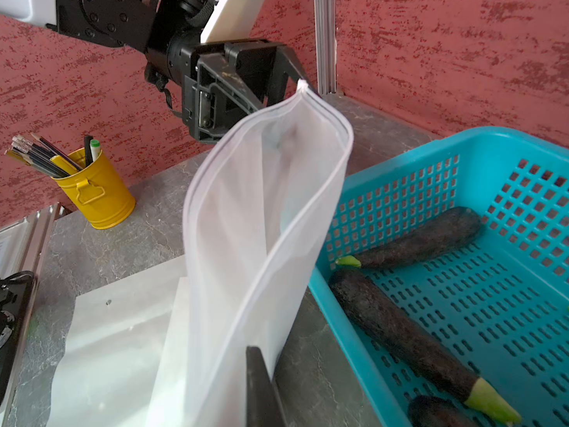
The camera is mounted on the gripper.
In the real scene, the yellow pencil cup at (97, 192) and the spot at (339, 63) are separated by 61.4 centimeters, point to point.
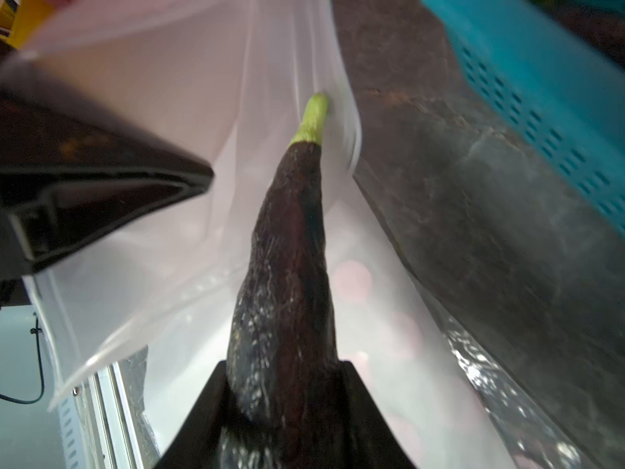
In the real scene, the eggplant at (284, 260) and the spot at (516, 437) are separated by 15.5 centimeters, point to point.
